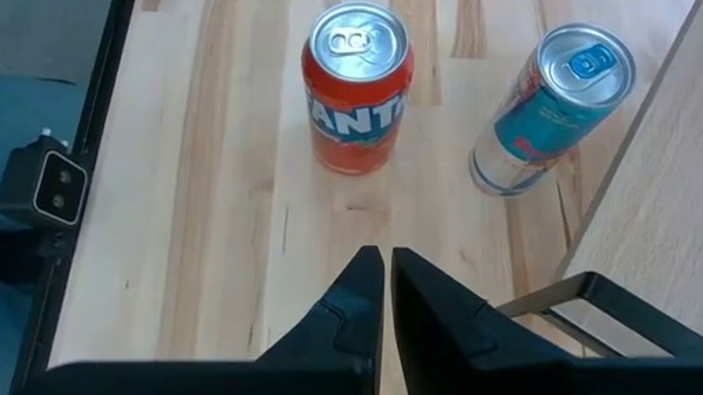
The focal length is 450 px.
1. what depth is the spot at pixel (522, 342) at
6.2 cm.
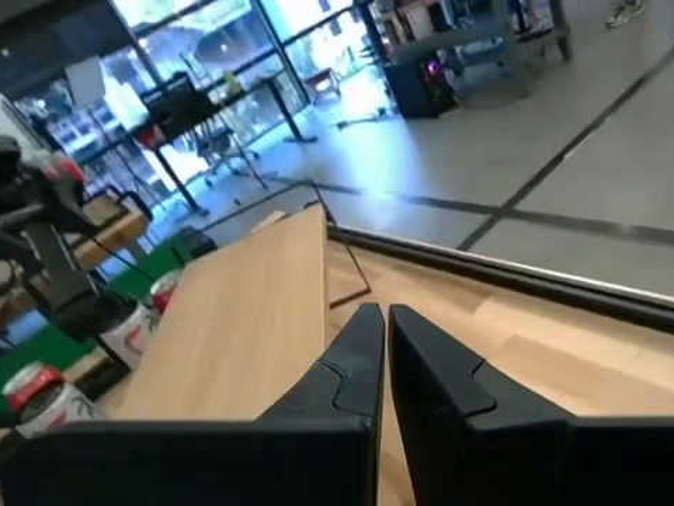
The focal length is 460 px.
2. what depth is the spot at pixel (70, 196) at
52.2 cm.
